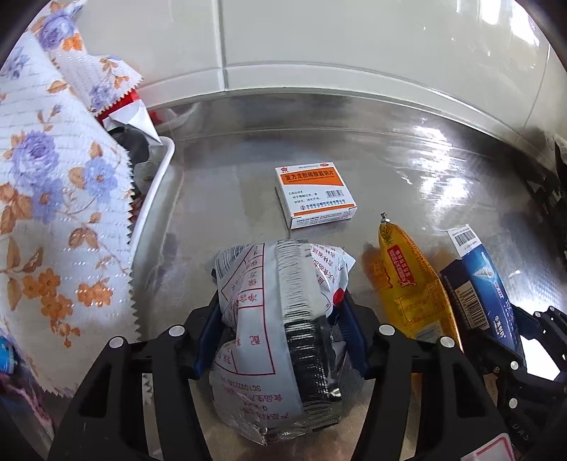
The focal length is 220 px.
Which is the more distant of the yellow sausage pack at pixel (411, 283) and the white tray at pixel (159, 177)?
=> white tray
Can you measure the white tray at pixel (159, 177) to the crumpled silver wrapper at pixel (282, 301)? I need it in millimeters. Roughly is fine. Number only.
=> 152
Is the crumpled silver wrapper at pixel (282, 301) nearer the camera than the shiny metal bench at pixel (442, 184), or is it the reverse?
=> crumpled silver wrapper
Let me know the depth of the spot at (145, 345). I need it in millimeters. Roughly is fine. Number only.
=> 68
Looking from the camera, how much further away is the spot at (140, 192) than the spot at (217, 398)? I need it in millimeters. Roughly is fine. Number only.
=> 78
